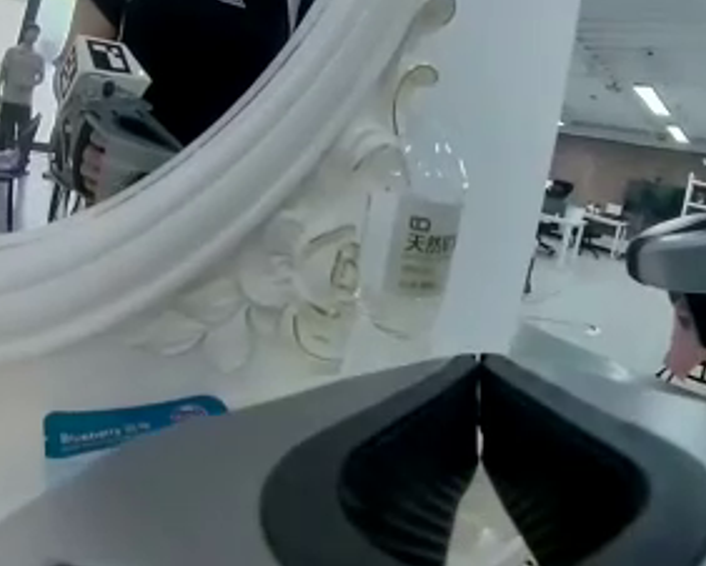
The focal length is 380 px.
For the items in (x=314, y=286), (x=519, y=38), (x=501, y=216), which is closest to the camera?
(x=314, y=286)

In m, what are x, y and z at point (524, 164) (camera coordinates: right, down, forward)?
(0.233, -0.160, 0.468)

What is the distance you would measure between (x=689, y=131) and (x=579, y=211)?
181.0 cm

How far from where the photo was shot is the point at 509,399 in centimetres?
9.5

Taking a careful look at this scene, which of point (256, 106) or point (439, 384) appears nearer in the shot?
point (439, 384)

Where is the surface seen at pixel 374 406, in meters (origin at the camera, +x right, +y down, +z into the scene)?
(0.004, 0.027, 0.085)

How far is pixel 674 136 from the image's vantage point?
320.4 cm

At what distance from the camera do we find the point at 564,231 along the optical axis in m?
4.609

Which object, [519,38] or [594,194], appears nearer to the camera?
[519,38]

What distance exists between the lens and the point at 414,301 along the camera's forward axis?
23.9 cm

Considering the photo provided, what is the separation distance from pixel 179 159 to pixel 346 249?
0.121m

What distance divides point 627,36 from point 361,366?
140.19 inches

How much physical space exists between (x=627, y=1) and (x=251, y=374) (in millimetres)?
2847

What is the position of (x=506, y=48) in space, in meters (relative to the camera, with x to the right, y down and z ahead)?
(0.171, -0.273, 0.361)

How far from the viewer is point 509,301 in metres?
0.566

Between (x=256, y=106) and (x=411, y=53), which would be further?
(x=411, y=53)

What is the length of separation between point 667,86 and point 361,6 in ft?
13.916

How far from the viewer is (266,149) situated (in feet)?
0.714

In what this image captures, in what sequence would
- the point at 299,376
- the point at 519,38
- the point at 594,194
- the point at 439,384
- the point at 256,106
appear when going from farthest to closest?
the point at 594,194 > the point at 519,38 > the point at 299,376 > the point at 256,106 > the point at 439,384

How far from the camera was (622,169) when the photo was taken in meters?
3.886

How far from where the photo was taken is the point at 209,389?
0.278 meters

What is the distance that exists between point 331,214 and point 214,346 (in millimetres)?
118

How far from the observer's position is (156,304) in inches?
8.94
